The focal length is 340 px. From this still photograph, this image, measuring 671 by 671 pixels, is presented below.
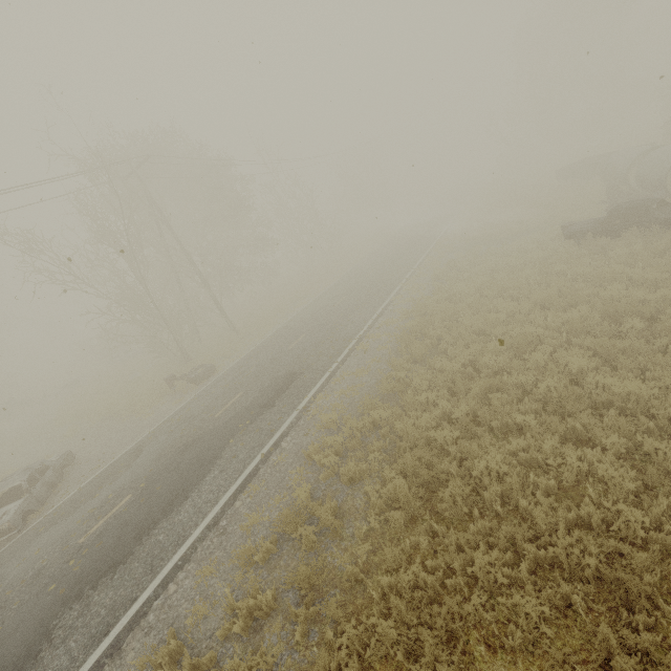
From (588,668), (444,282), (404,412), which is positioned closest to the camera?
(588,668)

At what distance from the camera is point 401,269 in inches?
876

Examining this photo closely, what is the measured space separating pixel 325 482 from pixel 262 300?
25.6 m

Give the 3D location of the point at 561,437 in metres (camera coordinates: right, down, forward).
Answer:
(4.41, 1.99, 6.54)

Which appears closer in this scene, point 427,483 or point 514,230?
point 427,483

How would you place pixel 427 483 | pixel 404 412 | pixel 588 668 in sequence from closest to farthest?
pixel 588 668 → pixel 427 483 → pixel 404 412

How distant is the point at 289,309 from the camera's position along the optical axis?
25000mm

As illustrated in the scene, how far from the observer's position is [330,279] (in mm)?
28641

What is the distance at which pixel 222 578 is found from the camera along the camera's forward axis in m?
6.61

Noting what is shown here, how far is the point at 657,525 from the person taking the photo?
483 centimetres

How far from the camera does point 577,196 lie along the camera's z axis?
21391 millimetres

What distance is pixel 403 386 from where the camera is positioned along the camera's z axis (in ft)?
32.0

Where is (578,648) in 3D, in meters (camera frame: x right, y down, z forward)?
(2.96, 3.81, 4.09)

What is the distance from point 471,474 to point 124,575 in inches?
306

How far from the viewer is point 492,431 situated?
300 inches

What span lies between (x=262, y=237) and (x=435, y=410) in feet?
82.7

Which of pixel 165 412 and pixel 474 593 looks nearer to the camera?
pixel 474 593

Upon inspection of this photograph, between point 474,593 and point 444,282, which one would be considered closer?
point 474,593

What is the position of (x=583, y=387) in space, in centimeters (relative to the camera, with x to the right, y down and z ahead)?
(564, 118, 762)

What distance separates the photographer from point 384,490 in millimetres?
6676

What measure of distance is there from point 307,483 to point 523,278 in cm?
1160

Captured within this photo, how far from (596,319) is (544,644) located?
827 cm
